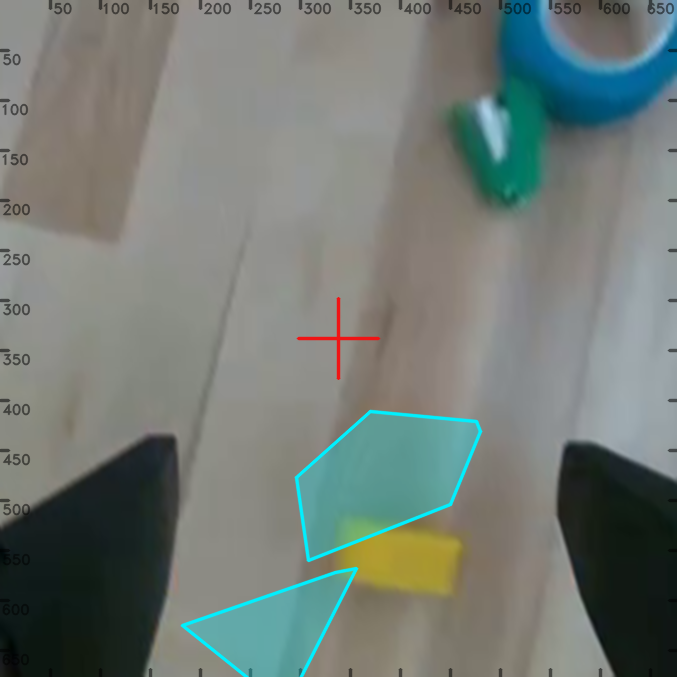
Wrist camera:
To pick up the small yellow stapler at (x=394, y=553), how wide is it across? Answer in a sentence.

A gripper closing on the small yellow stapler at (x=394, y=553) needs an opening of about 18 mm.

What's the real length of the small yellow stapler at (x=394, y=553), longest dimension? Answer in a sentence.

Physically, the small yellow stapler at (x=394, y=553) is about 40 mm in length.

